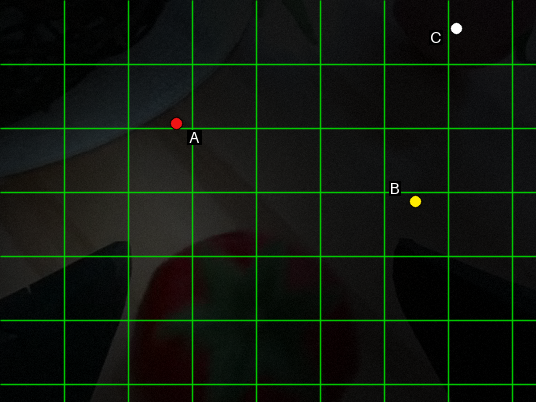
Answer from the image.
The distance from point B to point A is 13.6 cm.
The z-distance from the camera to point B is 20.4 cm.
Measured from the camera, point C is 21.3 cm away.
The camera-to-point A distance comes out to 19.3 cm.
